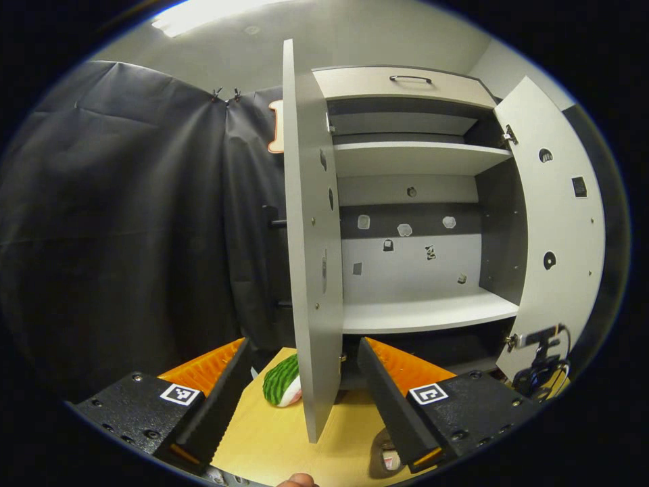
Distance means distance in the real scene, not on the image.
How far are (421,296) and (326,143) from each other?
0.569 metres

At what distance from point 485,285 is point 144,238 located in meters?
1.014

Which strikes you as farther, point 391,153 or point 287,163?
point 391,153

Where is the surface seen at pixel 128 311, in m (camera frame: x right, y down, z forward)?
(-0.469, 0.187, 0.336)

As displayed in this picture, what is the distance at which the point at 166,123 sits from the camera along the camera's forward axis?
439 millimetres

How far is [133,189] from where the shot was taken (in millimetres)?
371

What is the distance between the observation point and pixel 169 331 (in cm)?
44.2

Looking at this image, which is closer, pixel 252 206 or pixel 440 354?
pixel 440 354

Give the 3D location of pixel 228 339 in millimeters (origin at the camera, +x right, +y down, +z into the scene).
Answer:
(-352, 409, 673)

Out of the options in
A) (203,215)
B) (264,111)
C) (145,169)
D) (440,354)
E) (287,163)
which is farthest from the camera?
(264,111)

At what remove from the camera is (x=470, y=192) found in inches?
23.28

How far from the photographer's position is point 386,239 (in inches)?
26.34

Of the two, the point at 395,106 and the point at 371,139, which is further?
the point at 371,139

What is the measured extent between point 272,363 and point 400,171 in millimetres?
887

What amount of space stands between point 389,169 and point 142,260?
2.388ft

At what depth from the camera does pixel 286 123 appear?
0.177m

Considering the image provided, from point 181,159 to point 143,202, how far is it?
0.717 feet

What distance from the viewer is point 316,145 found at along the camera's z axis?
25.8 centimetres

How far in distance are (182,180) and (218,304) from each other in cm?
48.5

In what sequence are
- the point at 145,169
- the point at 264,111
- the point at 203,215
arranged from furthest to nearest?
the point at 264,111 → the point at 203,215 → the point at 145,169

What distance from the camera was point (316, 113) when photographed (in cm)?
27.1

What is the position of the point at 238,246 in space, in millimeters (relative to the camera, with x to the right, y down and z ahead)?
(-312, 12, 738)

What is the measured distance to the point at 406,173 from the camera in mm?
617
